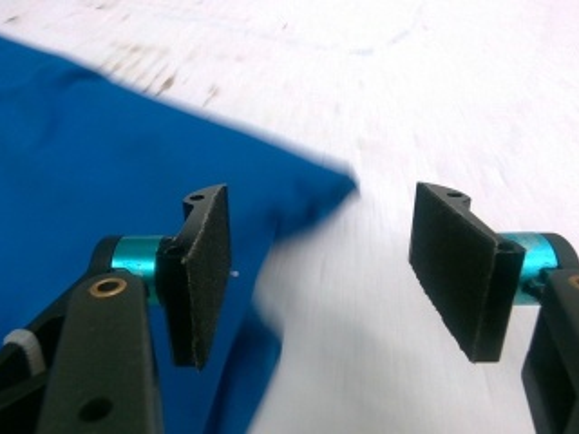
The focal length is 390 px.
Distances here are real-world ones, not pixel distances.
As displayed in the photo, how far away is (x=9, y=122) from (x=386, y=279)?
233mm

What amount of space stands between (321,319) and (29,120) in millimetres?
207

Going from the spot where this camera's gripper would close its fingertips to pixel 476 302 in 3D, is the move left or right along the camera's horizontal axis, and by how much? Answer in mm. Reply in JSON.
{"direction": "right", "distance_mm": 32}

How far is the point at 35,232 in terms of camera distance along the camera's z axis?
18.5 cm

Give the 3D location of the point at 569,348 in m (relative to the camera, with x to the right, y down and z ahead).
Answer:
(0.042, 0.020, 0.059)

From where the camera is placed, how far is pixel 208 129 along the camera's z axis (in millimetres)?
205

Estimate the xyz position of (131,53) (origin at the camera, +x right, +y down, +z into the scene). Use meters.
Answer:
(-0.107, -0.110, 0.261)

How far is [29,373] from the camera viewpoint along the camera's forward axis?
0.214 feet

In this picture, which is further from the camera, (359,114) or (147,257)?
(359,114)

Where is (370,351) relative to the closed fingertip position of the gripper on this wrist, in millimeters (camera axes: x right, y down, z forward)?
(22, 42, 30)

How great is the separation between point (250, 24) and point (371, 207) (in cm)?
16.4

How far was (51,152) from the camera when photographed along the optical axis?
21.2cm

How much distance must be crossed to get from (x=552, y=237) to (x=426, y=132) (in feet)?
0.393

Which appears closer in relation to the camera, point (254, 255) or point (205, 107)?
point (254, 255)

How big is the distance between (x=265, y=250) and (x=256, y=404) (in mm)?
59

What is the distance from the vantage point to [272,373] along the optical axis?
0.465ft

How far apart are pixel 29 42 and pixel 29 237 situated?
18.6cm

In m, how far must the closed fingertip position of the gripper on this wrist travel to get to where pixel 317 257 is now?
0.053

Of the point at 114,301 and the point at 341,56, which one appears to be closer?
the point at 114,301

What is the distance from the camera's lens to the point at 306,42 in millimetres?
242

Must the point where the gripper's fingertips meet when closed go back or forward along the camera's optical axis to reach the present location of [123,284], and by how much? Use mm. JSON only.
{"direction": "back", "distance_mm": 43}

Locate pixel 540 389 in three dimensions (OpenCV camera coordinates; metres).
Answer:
(0.044, 0.030, 0.069)

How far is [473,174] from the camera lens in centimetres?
17.7

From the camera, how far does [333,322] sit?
0.150 meters

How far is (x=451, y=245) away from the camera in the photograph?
0.091 metres

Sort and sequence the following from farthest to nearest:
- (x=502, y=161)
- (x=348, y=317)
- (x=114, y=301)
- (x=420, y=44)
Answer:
1. (x=420, y=44)
2. (x=502, y=161)
3. (x=348, y=317)
4. (x=114, y=301)

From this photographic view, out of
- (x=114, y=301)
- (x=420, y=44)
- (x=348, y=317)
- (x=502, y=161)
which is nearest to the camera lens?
(x=114, y=301)
